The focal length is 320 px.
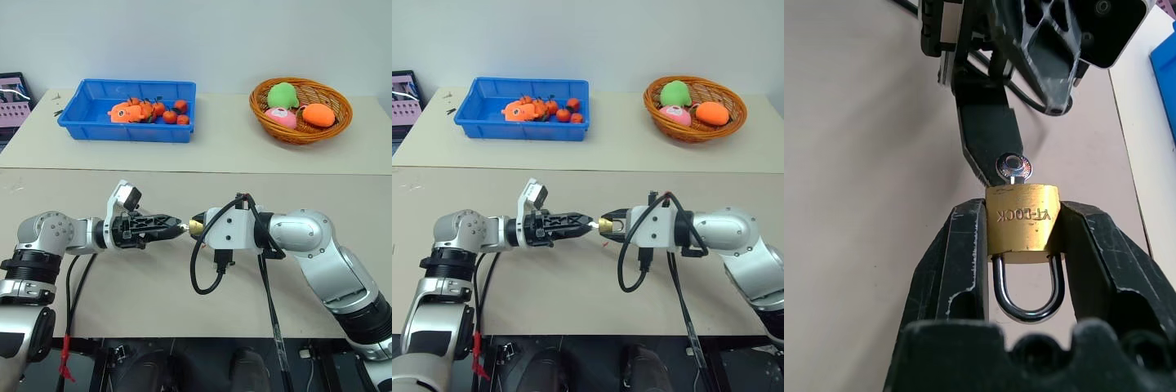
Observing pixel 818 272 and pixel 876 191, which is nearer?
pixel 818 272

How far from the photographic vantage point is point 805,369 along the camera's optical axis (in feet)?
0.47

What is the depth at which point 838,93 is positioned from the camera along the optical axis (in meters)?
0.20

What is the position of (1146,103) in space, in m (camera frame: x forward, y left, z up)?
(0.420, -0.224, 0.125)

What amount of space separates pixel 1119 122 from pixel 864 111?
286 millimetres

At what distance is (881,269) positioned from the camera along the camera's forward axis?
0.574 feet

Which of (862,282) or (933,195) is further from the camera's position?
(933,195)

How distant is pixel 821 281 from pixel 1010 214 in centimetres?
11.2

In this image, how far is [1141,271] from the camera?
2.52 inches

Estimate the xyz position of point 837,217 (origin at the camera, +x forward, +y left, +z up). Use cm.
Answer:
(17.4, 7.4, -1.1)

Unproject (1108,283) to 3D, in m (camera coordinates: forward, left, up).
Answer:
(0.062, -0.025, -0.017)

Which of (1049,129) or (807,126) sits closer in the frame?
(807,126)

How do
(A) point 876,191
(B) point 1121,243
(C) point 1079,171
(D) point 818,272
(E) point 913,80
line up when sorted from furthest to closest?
(C) point 1079,171, (E) point 913,80, (A) point 876,191, (D) point 818,272, (B) point 1121,243

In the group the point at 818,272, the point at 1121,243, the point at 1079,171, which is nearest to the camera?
the point at 1121,243

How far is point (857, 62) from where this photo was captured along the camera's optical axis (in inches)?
8.60

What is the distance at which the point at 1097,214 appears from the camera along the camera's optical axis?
82 millimetres

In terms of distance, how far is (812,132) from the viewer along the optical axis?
18.5cm

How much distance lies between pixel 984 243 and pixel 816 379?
11.6 cm

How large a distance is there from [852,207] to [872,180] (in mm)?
21

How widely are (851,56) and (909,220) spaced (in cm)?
11.8

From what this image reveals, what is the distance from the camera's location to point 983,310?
64mm

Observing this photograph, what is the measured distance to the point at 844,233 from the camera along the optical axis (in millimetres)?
173

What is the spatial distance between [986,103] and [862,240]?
0.10 metres
